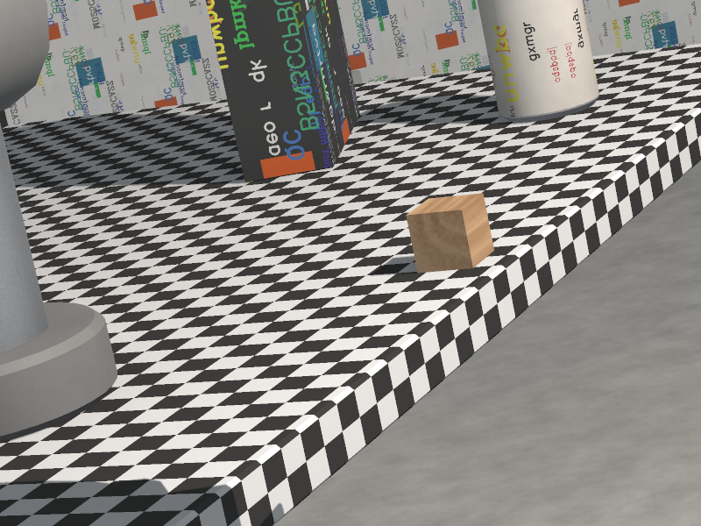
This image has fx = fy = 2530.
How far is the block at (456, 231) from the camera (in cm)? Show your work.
True span ≈ 4.2 cm
Edge pixels: (411, 240), (489, 226)
Span in pixels = √((489 − 411)² + (240 − 226)²) = 79 px
Distance from the camera = focal length × true span / span in pixels = 2530 × 4.2 / 79 = 134.5 cm
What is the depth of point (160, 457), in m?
1.078
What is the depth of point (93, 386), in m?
1.173
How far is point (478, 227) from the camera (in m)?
1.295
